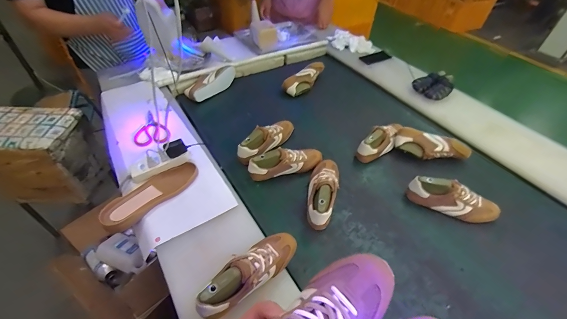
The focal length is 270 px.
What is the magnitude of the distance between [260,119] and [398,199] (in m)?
0.609

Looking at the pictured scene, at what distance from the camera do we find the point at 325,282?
1.083 ft

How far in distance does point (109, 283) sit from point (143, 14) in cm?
109.6

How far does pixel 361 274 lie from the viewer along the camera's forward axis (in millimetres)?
323

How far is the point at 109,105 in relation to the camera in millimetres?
1107

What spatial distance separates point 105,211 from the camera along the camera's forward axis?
0.691m

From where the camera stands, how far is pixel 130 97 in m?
1.161

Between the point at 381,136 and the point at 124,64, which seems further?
the point at 124,64

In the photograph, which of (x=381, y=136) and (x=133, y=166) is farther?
(x=381, y=136)

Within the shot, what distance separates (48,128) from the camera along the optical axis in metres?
1.133

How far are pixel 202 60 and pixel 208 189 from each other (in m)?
0.784

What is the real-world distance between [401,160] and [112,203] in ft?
3.048

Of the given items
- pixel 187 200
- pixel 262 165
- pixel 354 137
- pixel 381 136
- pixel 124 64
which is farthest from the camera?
pixel 124 64

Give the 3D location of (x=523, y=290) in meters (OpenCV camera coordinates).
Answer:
(0.579, 0.316, 0.656)

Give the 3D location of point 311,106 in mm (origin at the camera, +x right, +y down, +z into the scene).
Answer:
(125, -237, 1209)

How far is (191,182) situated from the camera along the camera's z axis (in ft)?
2.621

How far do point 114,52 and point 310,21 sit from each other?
3.640 feet

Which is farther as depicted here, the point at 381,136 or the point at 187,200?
the point at 381,136

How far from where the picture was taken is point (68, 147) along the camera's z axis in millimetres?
1151

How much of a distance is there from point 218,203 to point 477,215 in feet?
2.439

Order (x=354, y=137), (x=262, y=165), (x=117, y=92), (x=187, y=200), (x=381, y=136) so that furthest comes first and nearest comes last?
(x=117, y=92), (x=354, y=137), (x=381, y=136), (x=262, y=165), (x=187, y=200)

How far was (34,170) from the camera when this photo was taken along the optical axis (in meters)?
1.142

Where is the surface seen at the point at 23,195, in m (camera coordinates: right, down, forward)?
(-1.197, 0.167, 1.256)
